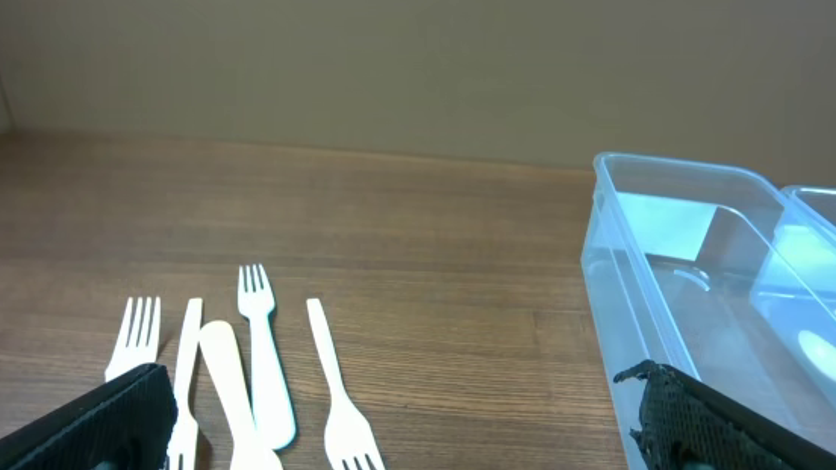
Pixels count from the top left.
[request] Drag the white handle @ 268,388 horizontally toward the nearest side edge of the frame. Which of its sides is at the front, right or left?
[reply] Left.
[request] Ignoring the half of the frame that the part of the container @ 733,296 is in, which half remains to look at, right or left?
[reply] Left.
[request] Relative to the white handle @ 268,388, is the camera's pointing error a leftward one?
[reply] No.
